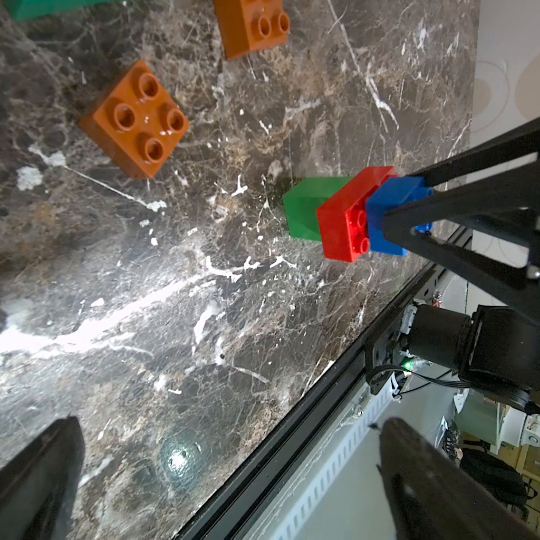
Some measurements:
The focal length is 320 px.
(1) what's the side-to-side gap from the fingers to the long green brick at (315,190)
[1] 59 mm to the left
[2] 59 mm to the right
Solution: 2
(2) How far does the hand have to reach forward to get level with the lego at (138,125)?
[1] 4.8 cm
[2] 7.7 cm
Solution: 2
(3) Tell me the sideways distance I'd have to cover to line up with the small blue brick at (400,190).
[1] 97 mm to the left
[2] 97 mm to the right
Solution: 2
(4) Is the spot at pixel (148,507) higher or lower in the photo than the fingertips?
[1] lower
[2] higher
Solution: 1
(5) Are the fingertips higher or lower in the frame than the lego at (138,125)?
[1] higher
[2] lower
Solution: 2
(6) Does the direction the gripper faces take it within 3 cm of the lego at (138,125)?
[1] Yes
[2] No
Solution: 2
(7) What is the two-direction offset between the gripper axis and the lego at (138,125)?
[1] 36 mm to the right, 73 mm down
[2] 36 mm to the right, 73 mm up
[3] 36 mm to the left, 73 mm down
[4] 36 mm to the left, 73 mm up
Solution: 4
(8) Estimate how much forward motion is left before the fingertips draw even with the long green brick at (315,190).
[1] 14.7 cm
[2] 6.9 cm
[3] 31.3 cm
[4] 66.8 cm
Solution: 1
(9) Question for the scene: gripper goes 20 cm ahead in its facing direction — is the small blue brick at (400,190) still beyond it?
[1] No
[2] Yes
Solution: 1
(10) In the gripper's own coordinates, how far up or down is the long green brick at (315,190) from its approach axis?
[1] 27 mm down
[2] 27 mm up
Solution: 2
